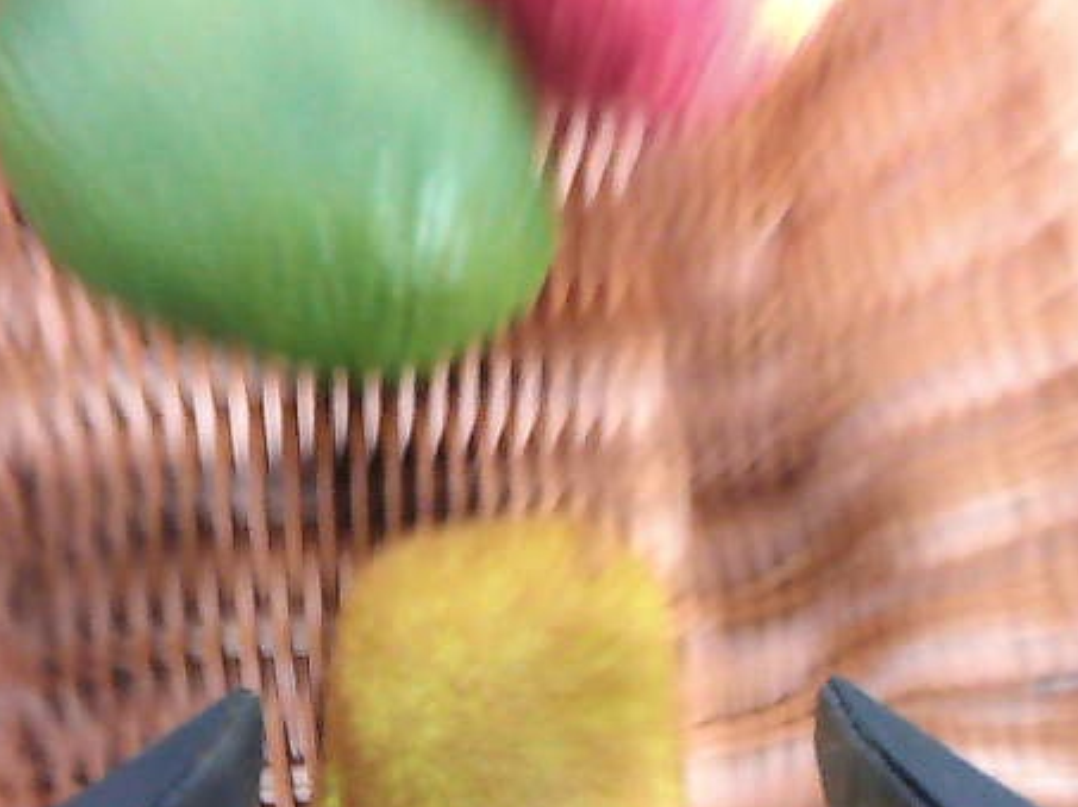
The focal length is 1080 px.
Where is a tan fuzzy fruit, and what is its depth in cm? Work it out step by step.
Pixel: (505, 779)
Edges: (322, 770), (684, 770)
Apparent size = 684 − 322 = 362 px
Physical size ≈ 5.0 cm
Depth = focal length × physical size ÷ apparent size = 1080 × 5.0 ÷ 362 = 14.9 cm
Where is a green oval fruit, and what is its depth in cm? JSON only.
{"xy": [265, 146], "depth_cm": 13.8}
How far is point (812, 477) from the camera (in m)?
0.190
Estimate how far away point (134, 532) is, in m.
0.177
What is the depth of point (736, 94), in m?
0.163
